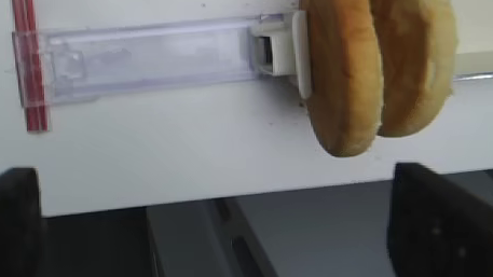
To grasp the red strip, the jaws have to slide left.
